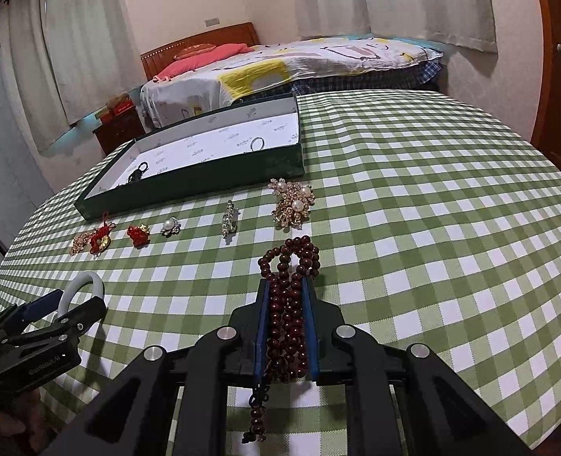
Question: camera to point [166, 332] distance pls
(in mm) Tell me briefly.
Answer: The depth is 137 millimeters.

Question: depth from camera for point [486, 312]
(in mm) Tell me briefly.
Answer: Point [486, 312] sits about 99 millimeters away.

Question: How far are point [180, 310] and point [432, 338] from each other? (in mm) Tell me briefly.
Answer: It's about 156 millimeters.

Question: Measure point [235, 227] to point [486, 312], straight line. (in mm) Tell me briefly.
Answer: Just about 194 millimeters.

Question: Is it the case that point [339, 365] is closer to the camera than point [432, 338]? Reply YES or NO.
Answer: YES

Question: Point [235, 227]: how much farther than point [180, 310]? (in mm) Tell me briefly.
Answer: Depth difference is 48 millimeters.

